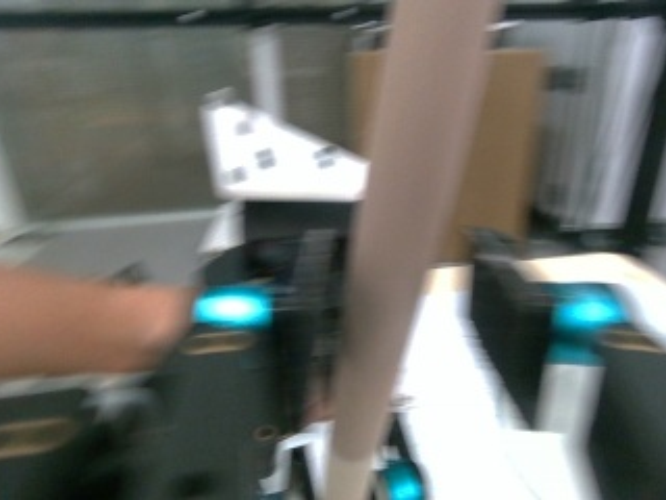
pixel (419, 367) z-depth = 0.44 metres.
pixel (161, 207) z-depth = 3.01 metres.
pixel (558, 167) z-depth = 2.22 metres.
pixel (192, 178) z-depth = 2.94 metres.
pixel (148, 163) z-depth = 2.87 metres.
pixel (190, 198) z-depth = 3.00 metres.
